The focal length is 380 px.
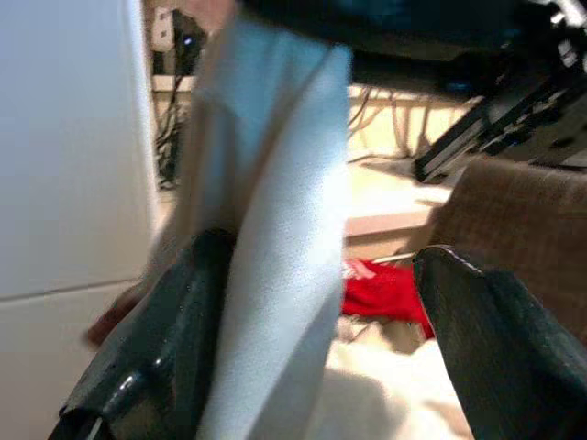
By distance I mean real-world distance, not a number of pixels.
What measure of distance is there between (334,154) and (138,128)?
0.687ft

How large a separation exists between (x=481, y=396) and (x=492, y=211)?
2.017ft

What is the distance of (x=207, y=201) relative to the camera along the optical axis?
0.09 meters

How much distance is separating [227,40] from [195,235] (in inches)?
1.79

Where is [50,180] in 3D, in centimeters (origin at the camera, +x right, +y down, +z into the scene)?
(-15.7, -2.6, 23.5)

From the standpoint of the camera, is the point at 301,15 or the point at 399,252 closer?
the point at 301,15

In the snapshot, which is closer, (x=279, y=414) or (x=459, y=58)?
(x=279, y=414)

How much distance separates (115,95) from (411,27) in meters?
0.21

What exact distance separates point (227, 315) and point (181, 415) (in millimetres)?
19

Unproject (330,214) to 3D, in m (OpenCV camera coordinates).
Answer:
(0.007, -0.001, 0.078)

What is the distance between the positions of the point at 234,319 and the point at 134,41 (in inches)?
8.97

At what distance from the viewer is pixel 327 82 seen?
82mm

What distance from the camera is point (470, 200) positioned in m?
0.65

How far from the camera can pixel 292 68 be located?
83 millimetres

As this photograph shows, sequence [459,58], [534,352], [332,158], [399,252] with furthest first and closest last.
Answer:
[399,252]
[459,58]
[332,158]
[534,352]

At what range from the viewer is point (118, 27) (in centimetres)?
22.5

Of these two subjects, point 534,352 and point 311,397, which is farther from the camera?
point 311,397

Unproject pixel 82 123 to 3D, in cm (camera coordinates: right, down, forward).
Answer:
(-13.6, -6.2, 23.2)

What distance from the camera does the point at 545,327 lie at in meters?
0.06

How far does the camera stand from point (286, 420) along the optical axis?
7.8 cm

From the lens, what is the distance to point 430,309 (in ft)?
0.32

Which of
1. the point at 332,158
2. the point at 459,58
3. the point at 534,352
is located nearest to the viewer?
the point at 534,352

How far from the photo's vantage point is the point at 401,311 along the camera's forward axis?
424 mm
